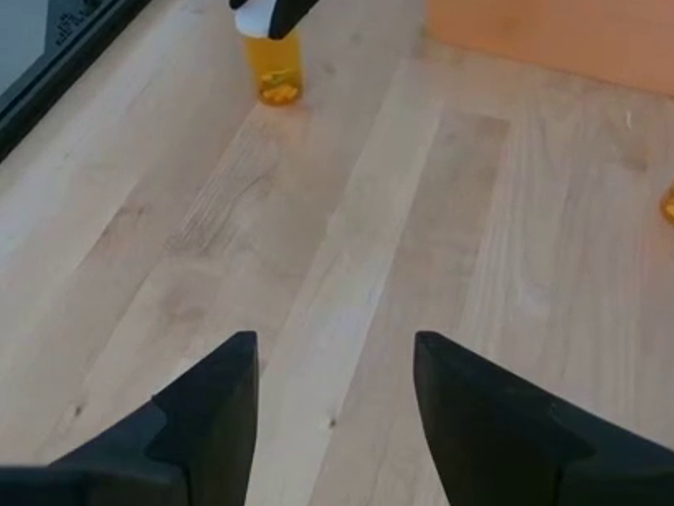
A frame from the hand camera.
<question>I want to know how far the surface at (389, 5) is from the surface at (296, 437). Reply in plain English.</question>
<answer>A straight line from the surface at (389, 5) to the surface at (296, 437) would be 39.1 cm long.</answer>
<question>What distance is the surface at (389, 5) from the camera at? Reply in plain English.</question>
<answer>The surface at (389, 5) has a depth from the camera of 49.1 cm.</answer>
<question>So how far away from us is the surface at (296, 437) in this picture? Reply in plain English.</question>
<answer>The distance from the camera to the surface at (296, 437) is 27.2 cm.</answer>
<question>Work out how far the surface at (625, 88) is from the camera's viewpoint. Reply in plain English.</question>
<answer>The surface at (625, 88) appears at a camera distance of 42.5 cm.</answer>
